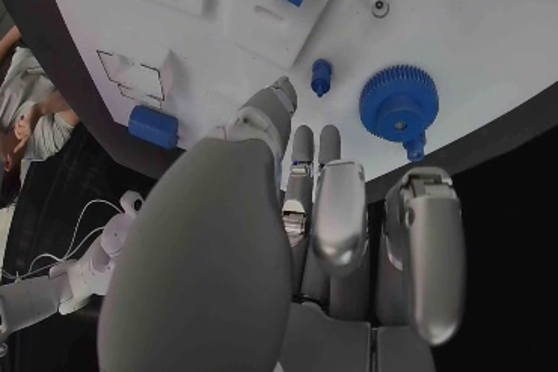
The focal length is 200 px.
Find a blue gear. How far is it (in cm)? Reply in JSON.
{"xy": [397, 104], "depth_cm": 11.3}
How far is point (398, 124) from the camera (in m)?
0.125
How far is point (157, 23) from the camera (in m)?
0.124
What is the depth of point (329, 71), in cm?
12.6
